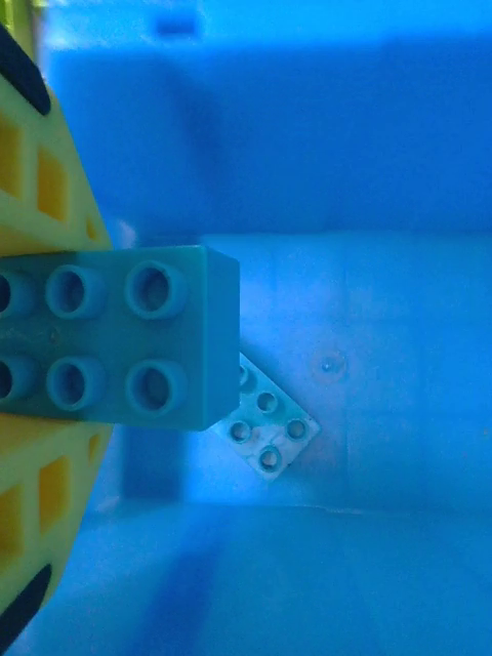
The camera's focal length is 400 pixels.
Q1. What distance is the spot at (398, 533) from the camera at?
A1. 15.1 centimeters

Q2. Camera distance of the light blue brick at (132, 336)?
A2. 6.9 centimeters

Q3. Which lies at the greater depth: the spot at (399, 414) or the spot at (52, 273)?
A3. The spot at (399, 414)

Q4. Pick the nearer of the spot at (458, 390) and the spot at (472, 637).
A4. The spot at (472, 637)

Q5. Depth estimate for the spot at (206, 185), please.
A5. 15.0 centimeters

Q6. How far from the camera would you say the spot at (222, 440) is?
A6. 18.2 centimeters

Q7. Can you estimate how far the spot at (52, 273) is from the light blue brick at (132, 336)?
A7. 1.8 centimeters

